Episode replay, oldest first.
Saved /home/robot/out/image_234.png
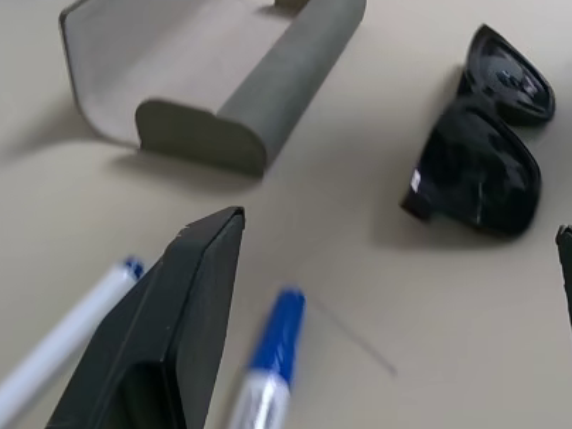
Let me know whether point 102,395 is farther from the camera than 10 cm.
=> No.
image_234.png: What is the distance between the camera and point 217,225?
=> 11.2 cm.
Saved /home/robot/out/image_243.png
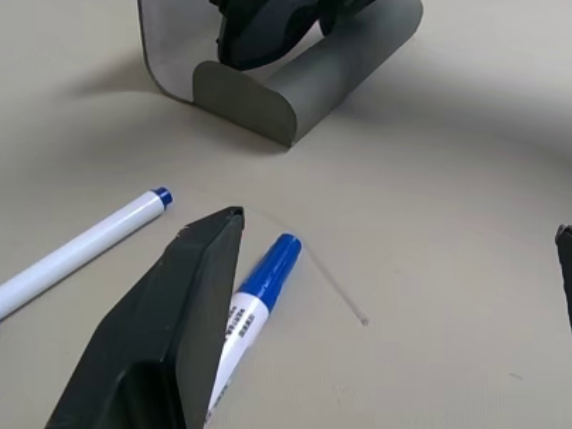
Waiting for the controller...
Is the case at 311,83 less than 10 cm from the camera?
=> No.
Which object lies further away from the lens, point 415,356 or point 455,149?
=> Point 455,149.
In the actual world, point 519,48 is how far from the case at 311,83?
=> 18.3 cm.
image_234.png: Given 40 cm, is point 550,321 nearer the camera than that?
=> Yes.
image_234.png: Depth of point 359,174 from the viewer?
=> 24.8 cm.
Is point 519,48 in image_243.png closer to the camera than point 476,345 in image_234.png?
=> No.
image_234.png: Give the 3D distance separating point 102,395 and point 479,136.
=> 20.2 cm.
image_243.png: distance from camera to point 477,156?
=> 27.9 cm.
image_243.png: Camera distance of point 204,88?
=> 27.8 cm.
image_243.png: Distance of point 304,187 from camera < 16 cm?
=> No.
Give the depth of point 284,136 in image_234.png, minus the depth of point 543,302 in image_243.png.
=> 3.6 cm.
